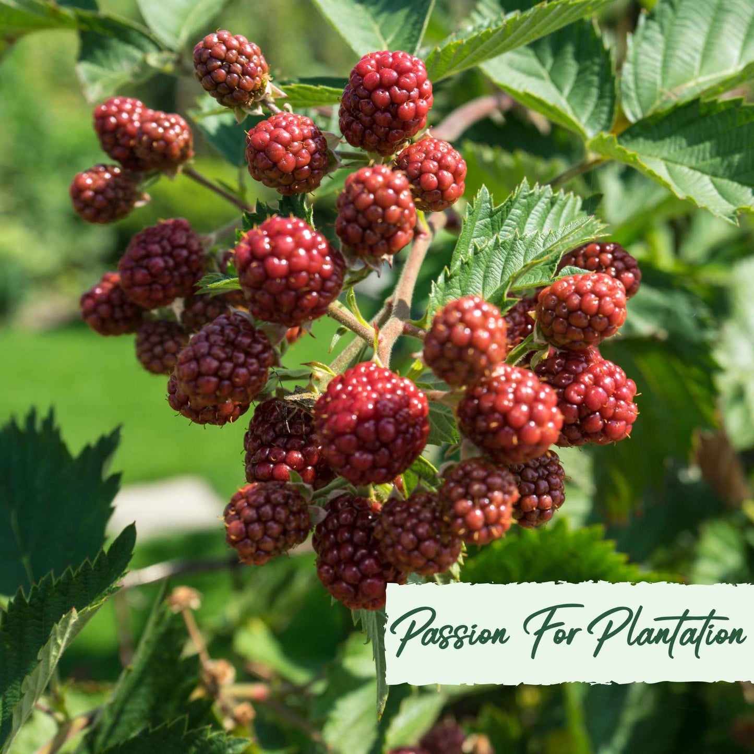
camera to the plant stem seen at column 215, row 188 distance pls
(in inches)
I'd estimate 9.2 inches.
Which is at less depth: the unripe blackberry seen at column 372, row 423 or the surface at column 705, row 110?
It looks like the unripe blackberry seen at column 372, row 423 is nearer.
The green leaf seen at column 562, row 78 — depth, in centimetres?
Roughly 24.6 centimetres from the viewpoint.
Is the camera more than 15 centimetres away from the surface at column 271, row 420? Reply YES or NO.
YES.
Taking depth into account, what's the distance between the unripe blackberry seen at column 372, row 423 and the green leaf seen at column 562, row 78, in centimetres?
Somewhere around 10.9 centimetres.
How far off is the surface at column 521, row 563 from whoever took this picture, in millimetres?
236 millimetres.
